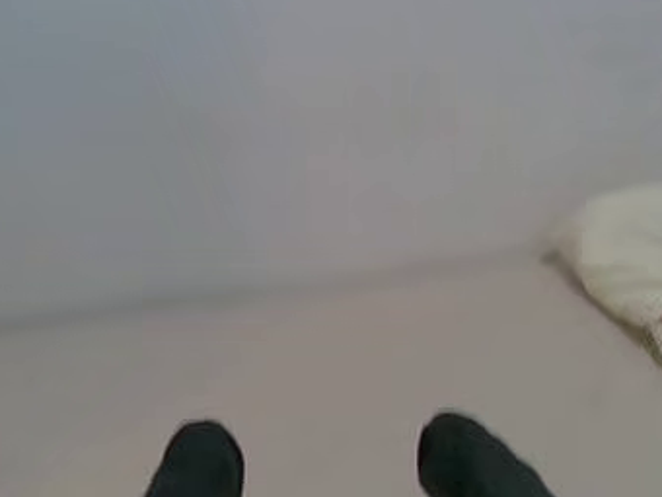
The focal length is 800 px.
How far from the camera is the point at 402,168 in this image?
93.9 cm

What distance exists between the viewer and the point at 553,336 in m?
0.843

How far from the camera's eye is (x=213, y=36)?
0.860 meters

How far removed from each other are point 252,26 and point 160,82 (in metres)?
0.114

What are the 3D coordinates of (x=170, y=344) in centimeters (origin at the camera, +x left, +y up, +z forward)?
(18.0, -10.8, 88.3)

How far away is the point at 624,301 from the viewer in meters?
0.841

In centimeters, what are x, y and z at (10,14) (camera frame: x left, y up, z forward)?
(33.2, 24.2, 82.9)

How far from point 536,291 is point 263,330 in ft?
1.028

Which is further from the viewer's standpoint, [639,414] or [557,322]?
[557,322]

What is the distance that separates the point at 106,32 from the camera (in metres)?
0.844

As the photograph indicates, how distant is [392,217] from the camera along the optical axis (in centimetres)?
96.2

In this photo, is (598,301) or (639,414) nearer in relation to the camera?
(639,414)

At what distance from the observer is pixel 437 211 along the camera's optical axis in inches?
38.06

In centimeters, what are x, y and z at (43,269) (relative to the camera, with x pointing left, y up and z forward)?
(34.0, -2.5, 92.7)

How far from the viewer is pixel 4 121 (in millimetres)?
859

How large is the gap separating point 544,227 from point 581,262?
0.098m

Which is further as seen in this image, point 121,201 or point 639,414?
point 121,201

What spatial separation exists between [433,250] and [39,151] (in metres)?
0.473

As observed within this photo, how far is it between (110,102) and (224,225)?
187 millimetres

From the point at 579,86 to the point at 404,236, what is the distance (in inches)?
10.06

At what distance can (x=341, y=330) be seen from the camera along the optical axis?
0.882m
